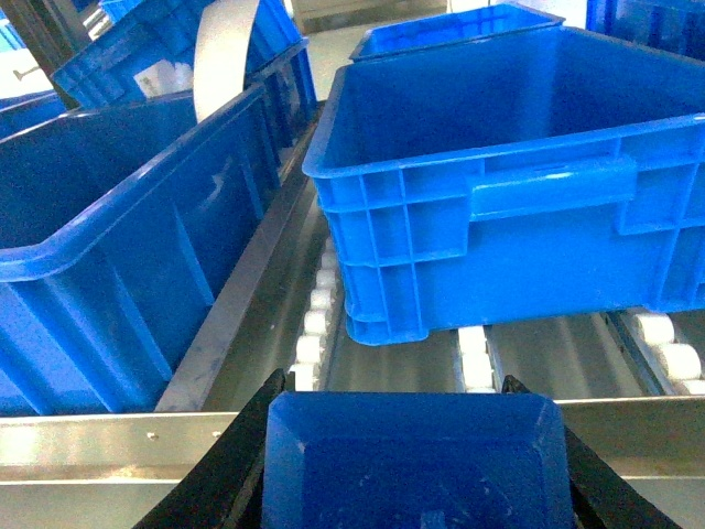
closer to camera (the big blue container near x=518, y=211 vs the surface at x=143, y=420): the big blue container near x=518, y=211
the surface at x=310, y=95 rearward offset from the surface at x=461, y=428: 0.959 m
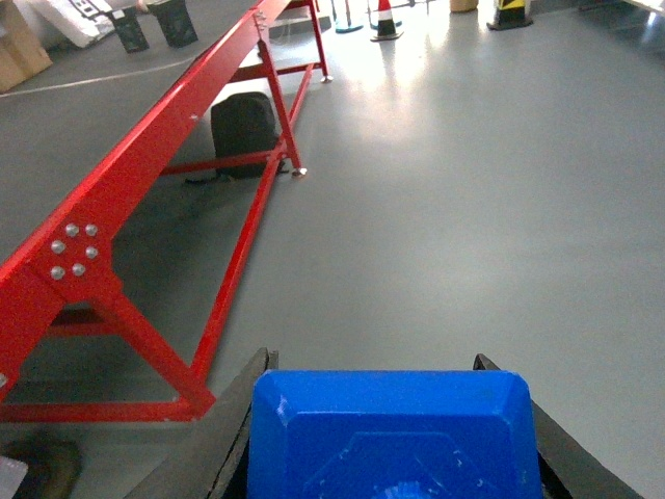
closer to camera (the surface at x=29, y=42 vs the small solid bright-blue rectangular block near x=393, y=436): the small solid bright-blue rectangular block near x=393, y=436
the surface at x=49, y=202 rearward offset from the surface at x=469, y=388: 0.633 m
